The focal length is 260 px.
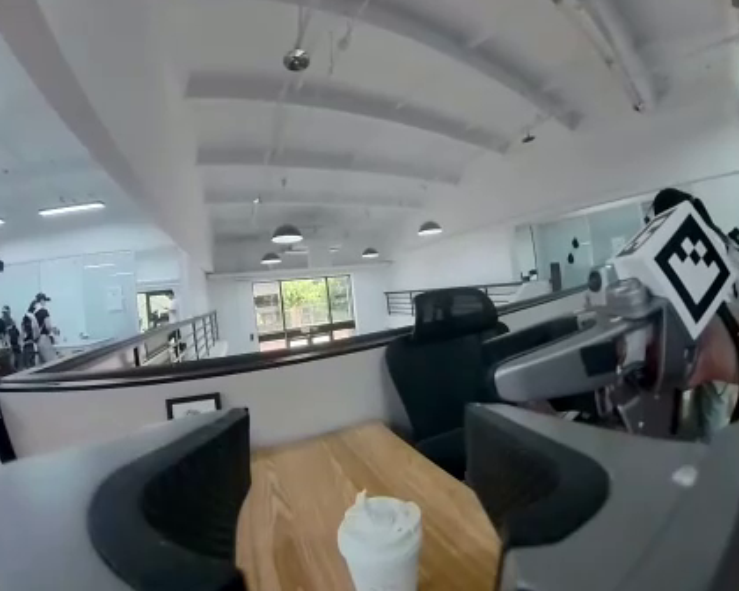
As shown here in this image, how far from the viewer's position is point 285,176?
182.29 inches

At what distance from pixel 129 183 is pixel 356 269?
5.006 m

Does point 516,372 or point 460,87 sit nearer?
point 516,372

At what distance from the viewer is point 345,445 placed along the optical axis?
0.698m

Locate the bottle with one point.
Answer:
(380,556)

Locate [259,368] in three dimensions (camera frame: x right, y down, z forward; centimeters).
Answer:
(-31.6, 21.4, 72.3)

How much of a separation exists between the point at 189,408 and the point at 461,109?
4.620 meters

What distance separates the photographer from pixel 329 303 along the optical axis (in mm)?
6144

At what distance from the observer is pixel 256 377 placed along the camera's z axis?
0.715 meters

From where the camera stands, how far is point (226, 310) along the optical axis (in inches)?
213.41

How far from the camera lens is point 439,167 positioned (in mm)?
5256

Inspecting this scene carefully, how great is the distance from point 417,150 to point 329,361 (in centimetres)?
482.6

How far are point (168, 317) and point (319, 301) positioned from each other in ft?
10.494

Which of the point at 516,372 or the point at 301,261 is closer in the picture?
the point at 516,372

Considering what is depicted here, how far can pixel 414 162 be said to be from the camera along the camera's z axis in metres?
5.060

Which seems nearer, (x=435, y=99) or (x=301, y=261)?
(x=435, y=99)

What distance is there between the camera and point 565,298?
1602 mm

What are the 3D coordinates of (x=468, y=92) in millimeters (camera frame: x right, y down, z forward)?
(1394, -2796, 2986)
